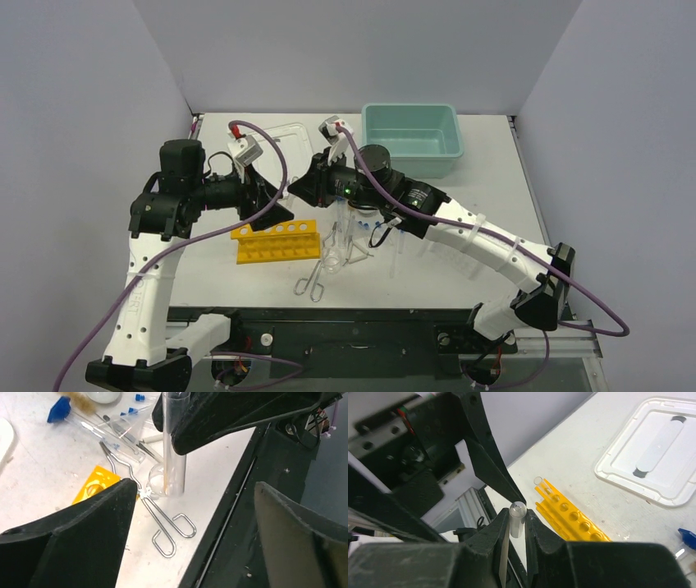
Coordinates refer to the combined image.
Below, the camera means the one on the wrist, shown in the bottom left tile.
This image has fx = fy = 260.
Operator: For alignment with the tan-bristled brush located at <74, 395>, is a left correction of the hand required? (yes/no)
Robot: Yes.
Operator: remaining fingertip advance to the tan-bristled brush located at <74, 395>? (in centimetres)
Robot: ~29.0 centimetres.
